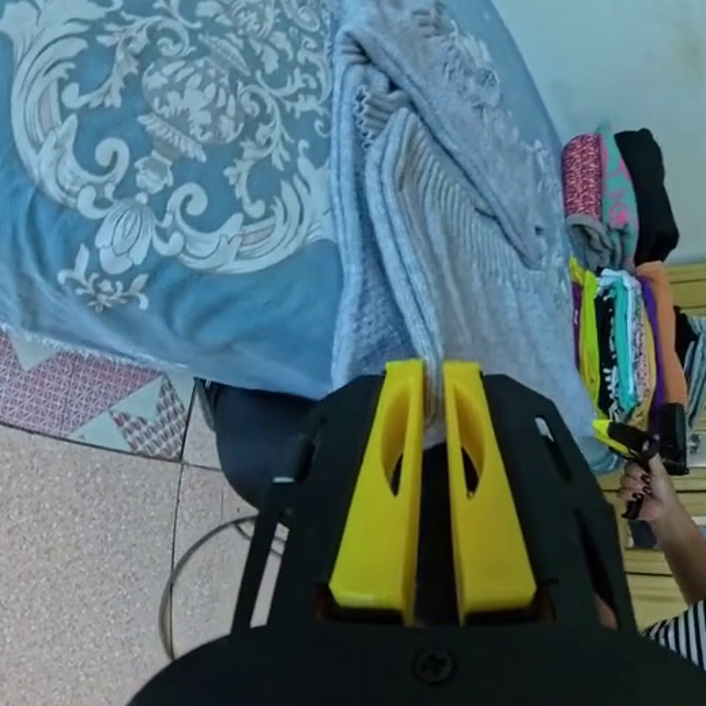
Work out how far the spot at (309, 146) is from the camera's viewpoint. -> Approximately 29.3 cm
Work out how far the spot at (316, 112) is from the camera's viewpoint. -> Approximately 30.3 cm
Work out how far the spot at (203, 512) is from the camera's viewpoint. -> Approximately 78.8 cm
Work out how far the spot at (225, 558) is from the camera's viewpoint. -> Approximately 80.0 cm
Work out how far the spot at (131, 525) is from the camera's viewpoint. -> Approximately 67.3 cm
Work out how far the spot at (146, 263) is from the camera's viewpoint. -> Approximately 21.0 cm
